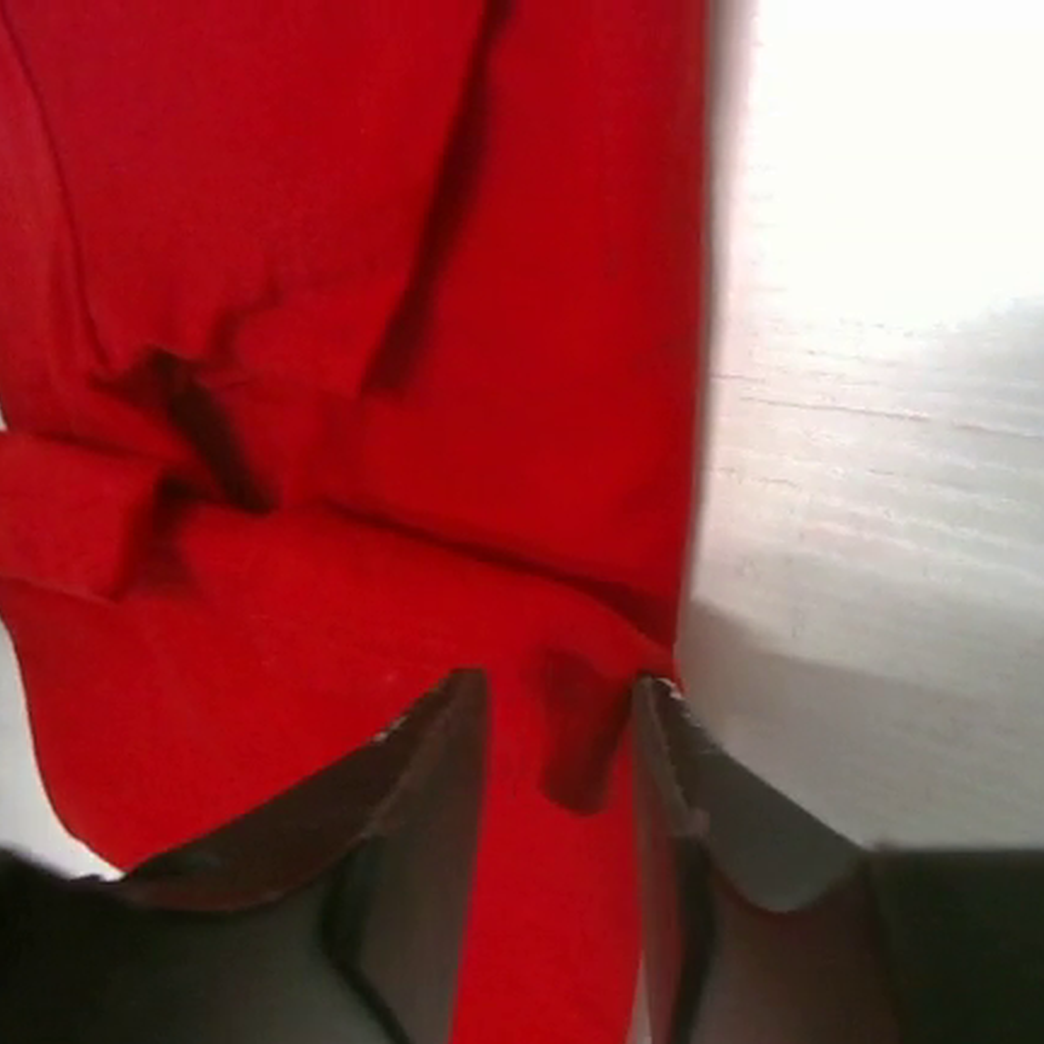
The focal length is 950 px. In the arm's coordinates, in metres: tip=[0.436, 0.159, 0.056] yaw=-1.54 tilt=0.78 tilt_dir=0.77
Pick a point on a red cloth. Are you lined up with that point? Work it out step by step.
Red cloth: at (333, 279)
Going straight down, the gripper lands at: (672, 629)
Error right in the image ≈ -0.075 m
Error up in the image ≈ 0.061 m
Image right, in the arm's axes = (cos(yaw), sin(yaw)) = (cos(-1.54), sin(-1.54)) = (0.031, -1.000)
Image up, in the arm's axes = (-sin(yaw), cos(yaw)) = (1.000, 0.031)
Move = error right × image right + error up × image up = -0.075 × (0.031, -1.000) + 0.061 × (1.000, 0.031) = (0.059, 0.077) m
New position = tip + move = (0.436, 0.159) + (0.059, 0.077) = (0.495, 0.236) m
Distance to move = √(0.059² + 0.077²) = 0.097 m
Lined up (within 0.02 m)? 0.097 ≥ 0.02, so no
